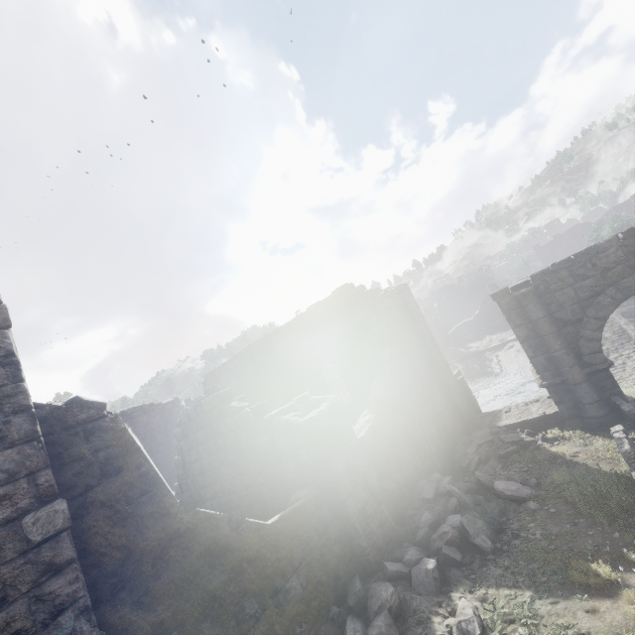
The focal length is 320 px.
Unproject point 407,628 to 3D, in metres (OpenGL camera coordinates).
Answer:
(1.45, -5.02, -5.12)

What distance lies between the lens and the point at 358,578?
6.05m

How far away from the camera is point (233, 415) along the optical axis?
8.90 m

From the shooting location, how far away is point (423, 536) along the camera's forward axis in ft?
23.4

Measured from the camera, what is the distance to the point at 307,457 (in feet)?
23.3

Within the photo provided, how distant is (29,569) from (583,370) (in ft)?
47.6

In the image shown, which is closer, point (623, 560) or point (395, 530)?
point (623, 560)

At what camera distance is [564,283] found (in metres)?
11.3

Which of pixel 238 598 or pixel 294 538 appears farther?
pixel 294 538

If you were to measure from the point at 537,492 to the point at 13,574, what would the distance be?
993 cm

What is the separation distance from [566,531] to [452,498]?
230 centimetres

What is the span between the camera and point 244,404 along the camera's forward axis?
9008 mm

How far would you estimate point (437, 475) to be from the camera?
962 centimetres

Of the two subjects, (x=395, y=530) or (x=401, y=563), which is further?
(x=395, y=530)

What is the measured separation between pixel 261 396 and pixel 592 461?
57.6 ft

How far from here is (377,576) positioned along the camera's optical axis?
6.21m

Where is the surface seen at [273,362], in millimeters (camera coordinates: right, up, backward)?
(-2864, -2928, -20594)

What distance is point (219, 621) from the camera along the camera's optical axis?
4.43 meters

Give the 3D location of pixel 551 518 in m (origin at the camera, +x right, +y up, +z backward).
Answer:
(5.06, -4.35, -6.87)

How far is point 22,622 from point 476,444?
1257 centimetres

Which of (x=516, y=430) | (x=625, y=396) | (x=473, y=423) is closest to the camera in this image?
(x=625, y=396)

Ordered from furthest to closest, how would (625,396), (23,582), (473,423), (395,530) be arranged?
1. (473,423)
2. (625,396)
3. (395,530)
4. (23,582)

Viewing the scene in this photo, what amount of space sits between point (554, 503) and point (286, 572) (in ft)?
20.6
